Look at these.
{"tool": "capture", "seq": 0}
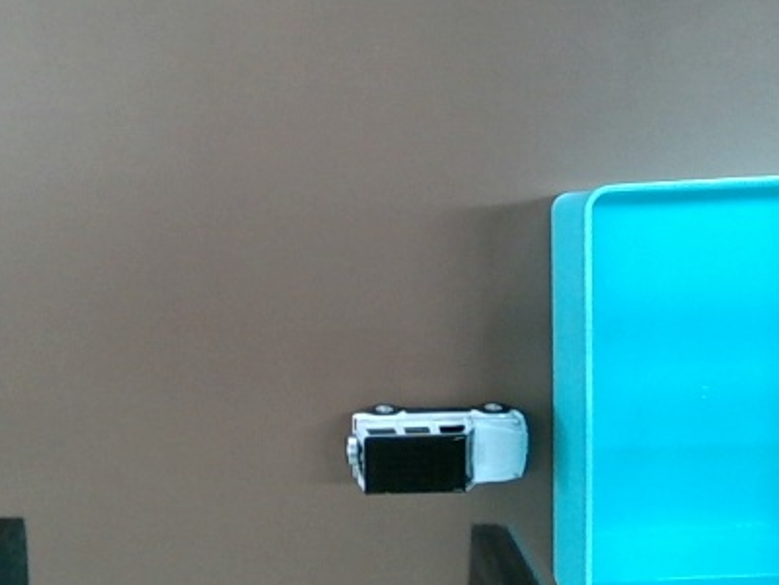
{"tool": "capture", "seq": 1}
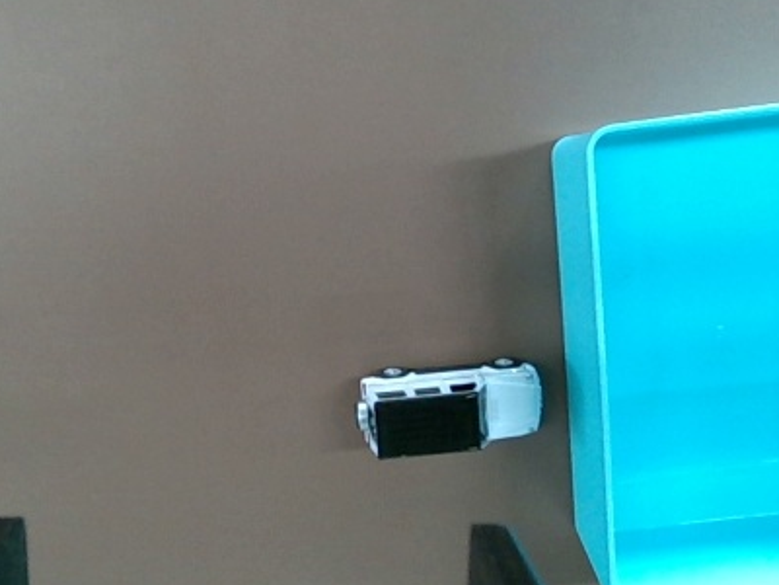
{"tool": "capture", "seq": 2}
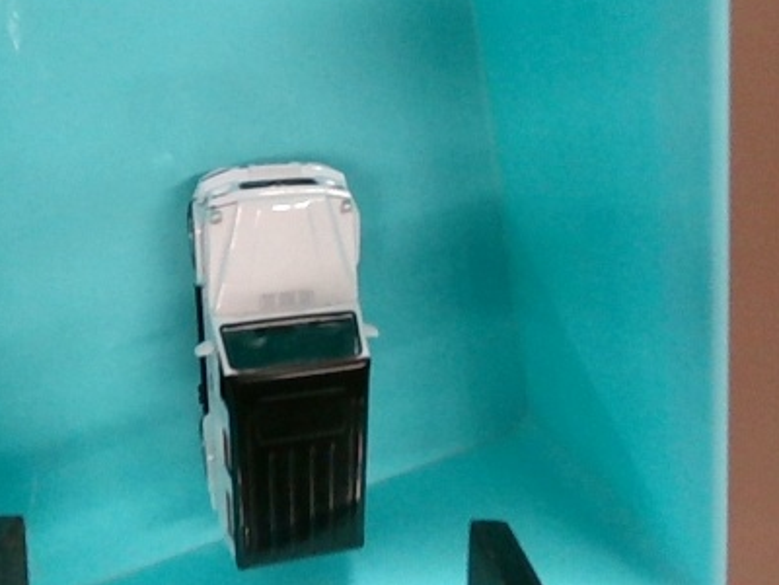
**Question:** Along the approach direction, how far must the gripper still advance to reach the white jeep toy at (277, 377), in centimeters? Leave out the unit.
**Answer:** 5.4

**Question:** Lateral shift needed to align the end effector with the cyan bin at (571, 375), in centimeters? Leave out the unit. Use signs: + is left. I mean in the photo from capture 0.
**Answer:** -19.1

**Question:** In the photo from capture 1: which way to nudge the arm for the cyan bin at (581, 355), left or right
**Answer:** right

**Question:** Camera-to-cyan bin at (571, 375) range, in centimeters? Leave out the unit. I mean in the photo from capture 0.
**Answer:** 50.0

